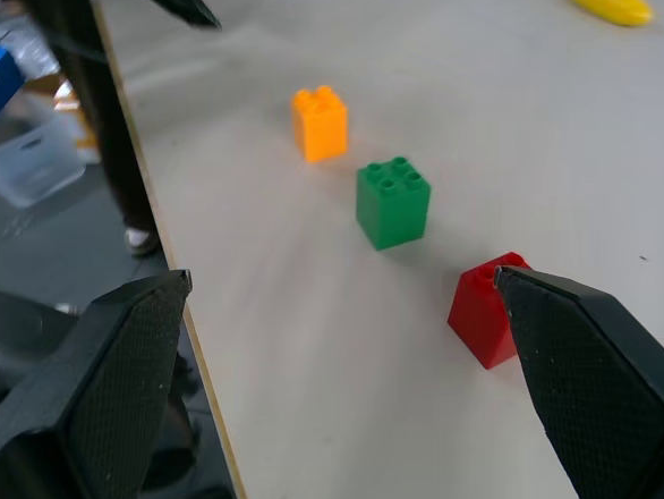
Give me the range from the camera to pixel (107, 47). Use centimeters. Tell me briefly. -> From the lens, pixel (107, 47) is about 49.1 centimeters away.
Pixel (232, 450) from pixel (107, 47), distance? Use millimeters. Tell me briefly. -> The 3D distance between pixel (232, 450) and pixel (107, 47) comes to 479 millimeters.
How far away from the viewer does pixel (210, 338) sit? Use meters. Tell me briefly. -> Pixel (210, 338) appears at a camera distance of 0.230 meters.
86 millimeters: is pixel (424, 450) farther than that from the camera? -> Yes.
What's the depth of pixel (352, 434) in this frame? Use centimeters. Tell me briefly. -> The distance from the camera to pixel (352, 434) is 19.5 centimeters.
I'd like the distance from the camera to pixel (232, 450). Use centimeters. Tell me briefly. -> Pixel (232, 450) is at a depth of 19.2 centimeters.
